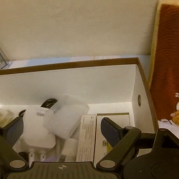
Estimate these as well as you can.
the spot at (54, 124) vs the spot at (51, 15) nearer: spot at (54, 124)
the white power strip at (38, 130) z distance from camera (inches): 10
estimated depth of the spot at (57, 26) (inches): 16
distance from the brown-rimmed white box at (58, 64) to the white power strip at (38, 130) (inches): 5
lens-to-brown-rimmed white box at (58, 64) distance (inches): 10
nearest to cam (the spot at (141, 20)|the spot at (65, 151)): spot at (65, 151)
